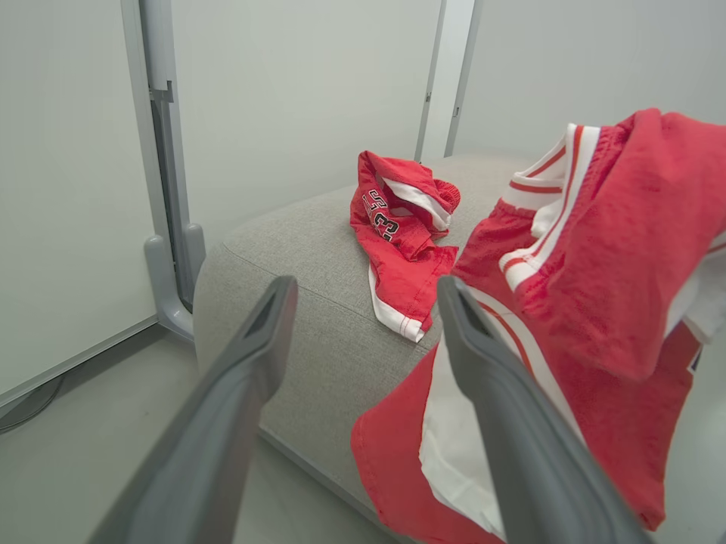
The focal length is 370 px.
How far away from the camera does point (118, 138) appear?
56.3 centimetres

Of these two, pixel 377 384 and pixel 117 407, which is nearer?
pixel 377 384

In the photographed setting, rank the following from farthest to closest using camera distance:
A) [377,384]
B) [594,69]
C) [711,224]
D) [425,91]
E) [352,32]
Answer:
[425,91]
[594,69]
[352,32]
[377,384]
[711,224]

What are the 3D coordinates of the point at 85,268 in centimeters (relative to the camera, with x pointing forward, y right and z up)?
(59.2, -44.0, 0.5)

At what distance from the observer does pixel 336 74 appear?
0.921 metres

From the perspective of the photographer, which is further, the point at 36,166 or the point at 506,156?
the point at 506,156

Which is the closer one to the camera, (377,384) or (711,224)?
(711,224)

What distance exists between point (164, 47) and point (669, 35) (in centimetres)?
119.8

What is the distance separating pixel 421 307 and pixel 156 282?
1.904 feet

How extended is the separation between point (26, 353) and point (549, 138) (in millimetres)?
1380

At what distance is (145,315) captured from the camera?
716 mm

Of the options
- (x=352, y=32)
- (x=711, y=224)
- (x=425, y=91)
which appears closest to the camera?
(x=711, y=224)

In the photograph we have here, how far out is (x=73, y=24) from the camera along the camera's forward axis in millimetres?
462

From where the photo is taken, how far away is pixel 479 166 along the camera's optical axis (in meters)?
0.852

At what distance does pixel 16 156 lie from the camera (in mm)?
464

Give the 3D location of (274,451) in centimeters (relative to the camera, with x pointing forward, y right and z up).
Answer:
(59.4, -13.9, -28.5)

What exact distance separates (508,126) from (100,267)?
47.77 inches

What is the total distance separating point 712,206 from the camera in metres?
0.113

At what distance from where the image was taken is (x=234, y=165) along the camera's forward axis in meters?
0.769

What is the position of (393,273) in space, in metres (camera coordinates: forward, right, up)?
(0.364, 0.031, -0.001)

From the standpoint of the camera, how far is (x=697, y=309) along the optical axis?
0.143 meters

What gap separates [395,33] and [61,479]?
49.69 inches

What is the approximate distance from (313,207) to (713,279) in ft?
1.579
